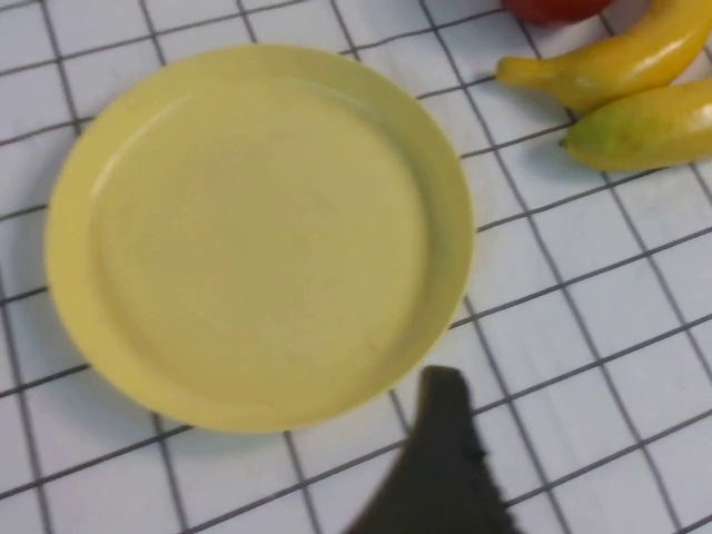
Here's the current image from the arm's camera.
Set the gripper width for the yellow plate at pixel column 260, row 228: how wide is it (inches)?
That'd be about 7.4 inches.
